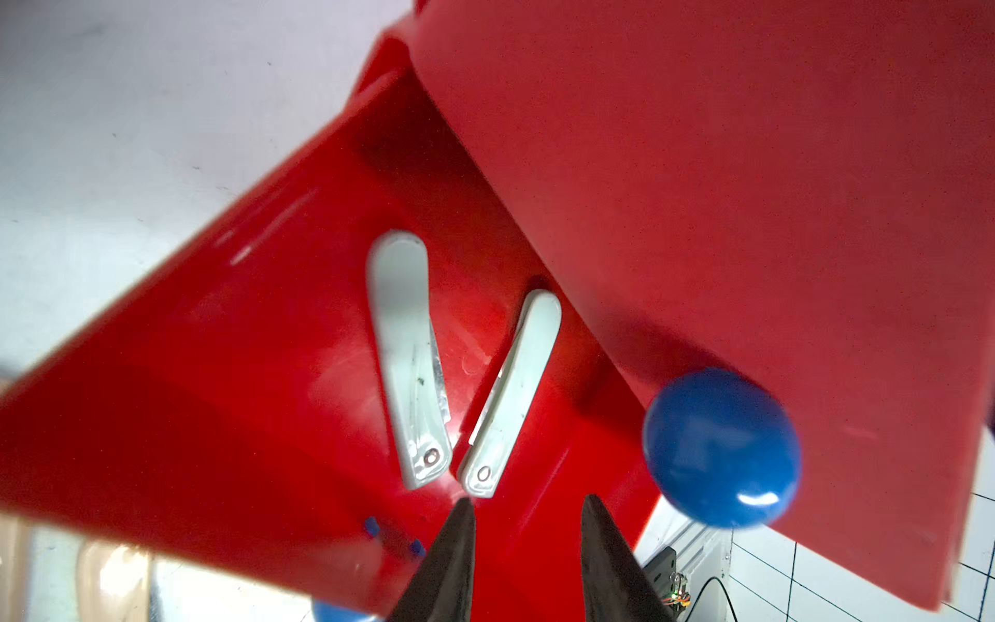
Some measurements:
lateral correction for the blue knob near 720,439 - Right.
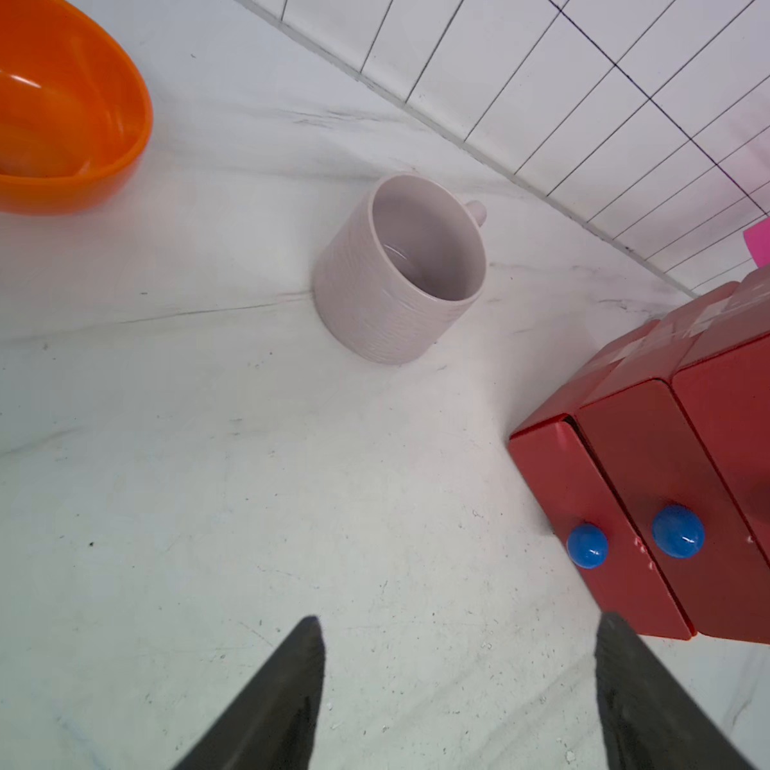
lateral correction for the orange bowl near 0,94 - Left.
